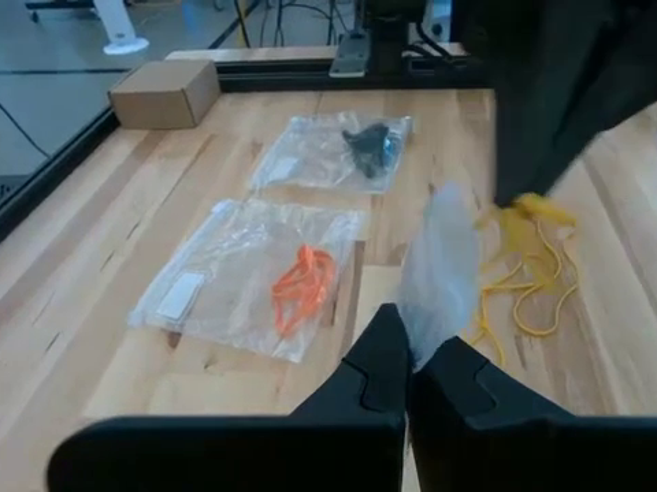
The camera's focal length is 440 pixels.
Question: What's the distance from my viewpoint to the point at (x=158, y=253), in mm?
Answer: Estimated at 418 millimetres.

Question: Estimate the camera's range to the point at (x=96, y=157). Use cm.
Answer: It's about 56.5 centimetres away.

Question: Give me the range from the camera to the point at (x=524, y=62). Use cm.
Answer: Approximately 13.2 centimetres.

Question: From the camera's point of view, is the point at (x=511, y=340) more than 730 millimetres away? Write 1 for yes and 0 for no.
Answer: 0

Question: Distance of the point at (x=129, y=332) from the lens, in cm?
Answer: Somewhere near 35.3 centimetres.

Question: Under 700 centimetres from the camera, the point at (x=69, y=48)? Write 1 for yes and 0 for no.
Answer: 1

